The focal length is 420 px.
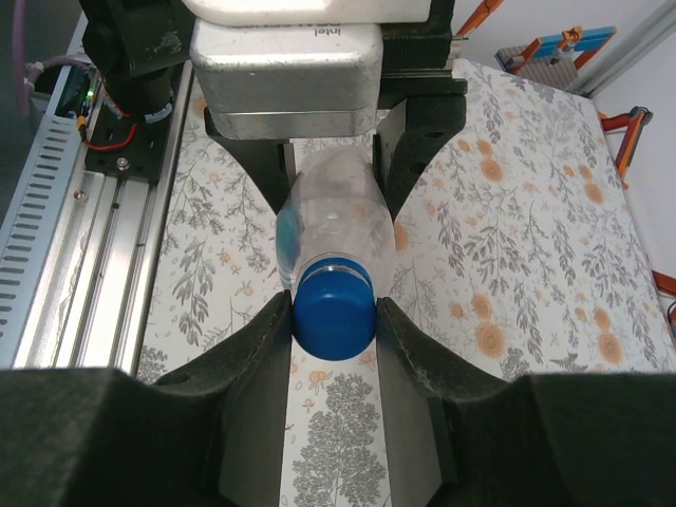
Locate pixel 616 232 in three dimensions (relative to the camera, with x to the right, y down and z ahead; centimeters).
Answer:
(44.3, -3.0, 66.0)

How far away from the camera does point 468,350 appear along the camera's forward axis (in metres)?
0.481

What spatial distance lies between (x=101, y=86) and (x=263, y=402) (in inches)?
19.50

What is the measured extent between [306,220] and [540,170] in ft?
1.953

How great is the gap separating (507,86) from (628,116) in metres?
0.247

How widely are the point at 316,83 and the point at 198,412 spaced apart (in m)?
0.071

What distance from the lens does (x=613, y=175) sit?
72.0 centimetres

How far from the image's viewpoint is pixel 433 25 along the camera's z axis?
9.1 cm

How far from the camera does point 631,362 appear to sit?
559 millimetres

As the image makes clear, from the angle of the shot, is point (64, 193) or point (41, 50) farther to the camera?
point (41, 50)

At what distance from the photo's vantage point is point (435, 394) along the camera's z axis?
65mm

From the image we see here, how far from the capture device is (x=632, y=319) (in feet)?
1.946

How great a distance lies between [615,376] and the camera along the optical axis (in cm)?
3.5

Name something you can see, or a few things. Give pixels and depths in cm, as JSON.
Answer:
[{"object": "ribbed rail", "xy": [63, 264], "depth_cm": 37.6}, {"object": "flower-printed desk", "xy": [507, 264], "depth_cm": 55.4}]

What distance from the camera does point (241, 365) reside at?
8.3 cm

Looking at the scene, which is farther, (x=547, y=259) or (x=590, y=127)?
(x=590, y=127)

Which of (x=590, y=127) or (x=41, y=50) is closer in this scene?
(x=41, y=50)

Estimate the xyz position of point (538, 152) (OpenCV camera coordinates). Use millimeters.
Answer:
(324, -162, 675)
